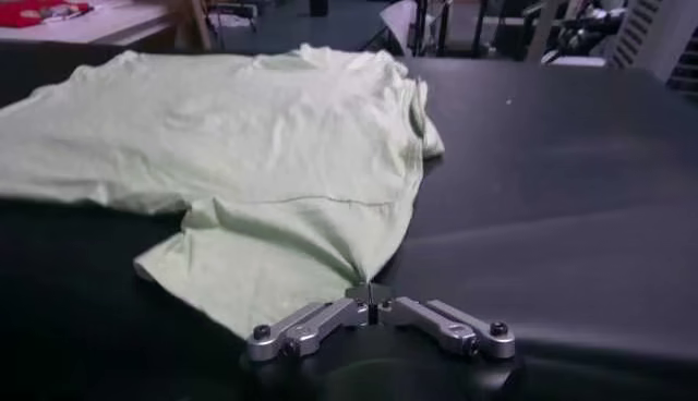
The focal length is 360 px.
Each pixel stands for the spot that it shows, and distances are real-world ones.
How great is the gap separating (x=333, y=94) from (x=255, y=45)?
368.9cm

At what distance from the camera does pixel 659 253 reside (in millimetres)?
283

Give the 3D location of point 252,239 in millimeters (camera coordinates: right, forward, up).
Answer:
(-78, 286, -26)

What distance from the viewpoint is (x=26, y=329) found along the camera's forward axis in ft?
0.766

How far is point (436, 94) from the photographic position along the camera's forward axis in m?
0.527

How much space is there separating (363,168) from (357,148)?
0.118ft

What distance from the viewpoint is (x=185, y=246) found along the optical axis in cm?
27.3

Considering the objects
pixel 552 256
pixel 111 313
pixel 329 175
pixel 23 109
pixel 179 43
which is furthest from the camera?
pixel 179 43

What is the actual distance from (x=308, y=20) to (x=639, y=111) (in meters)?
4.785

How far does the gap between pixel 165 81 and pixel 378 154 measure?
37.0cm

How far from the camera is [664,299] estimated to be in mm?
249

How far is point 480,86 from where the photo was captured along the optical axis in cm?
55.4

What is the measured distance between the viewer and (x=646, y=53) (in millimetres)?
987

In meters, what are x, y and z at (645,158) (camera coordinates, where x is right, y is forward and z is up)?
(0.324, 0.391, 0.053)

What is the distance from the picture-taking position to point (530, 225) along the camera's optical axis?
0.309 metres

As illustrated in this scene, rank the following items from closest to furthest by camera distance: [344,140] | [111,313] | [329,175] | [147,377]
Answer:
[147,377]
[111,313]
[329,175]
[344,140]

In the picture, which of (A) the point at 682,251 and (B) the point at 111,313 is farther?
(A) the point at 682,251

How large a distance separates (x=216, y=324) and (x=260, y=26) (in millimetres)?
4791

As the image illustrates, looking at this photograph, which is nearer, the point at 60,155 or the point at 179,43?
the point at 60,155

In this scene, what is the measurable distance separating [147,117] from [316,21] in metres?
4.723

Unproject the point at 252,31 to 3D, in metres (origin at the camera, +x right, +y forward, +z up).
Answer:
(-1.154, 4.189, 2.057)

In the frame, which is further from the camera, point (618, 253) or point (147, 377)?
point (618, 253)

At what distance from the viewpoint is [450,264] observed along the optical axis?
0.275m
